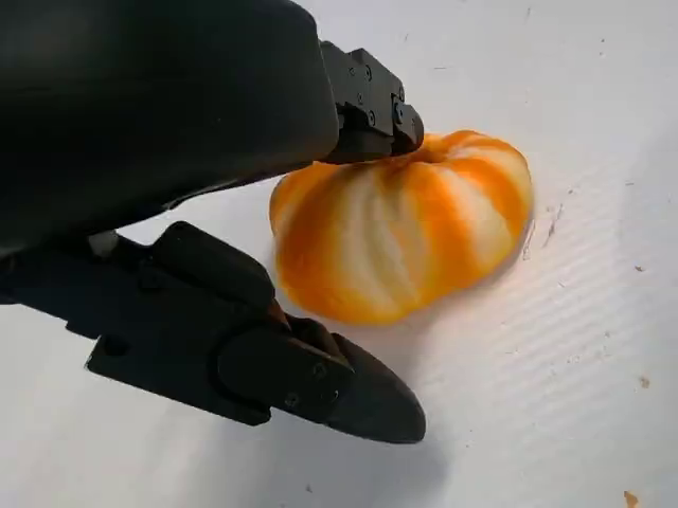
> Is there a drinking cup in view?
No, there is no drinking cup in view.
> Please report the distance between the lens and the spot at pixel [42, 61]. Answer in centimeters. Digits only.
5.0
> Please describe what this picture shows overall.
A dark gripper reaches in from the left toward a rounded item with orange and white stripes. The item rests on a whitish surface with a few small specks and scuffs scattered across it.
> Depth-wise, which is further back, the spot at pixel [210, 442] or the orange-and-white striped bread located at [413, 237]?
spot at pixel [210, 442]
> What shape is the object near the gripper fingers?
It is a rounded, somewhat flattened shape with soft lobes and a dip near the top.
